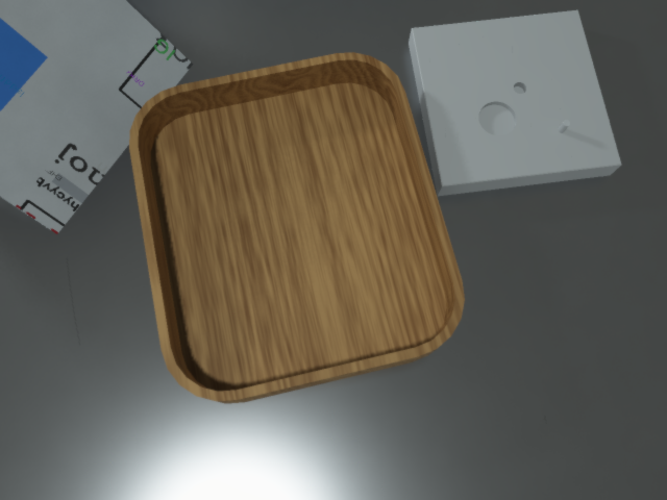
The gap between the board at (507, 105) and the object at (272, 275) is 0.8cm.
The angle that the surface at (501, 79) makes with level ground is 0°.
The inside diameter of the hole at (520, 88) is 0.8cm.
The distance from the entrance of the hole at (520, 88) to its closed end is 0.5cm.
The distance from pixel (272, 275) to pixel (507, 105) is 16.8cm.
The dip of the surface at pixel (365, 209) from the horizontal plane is 0°.
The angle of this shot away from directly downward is 16°.
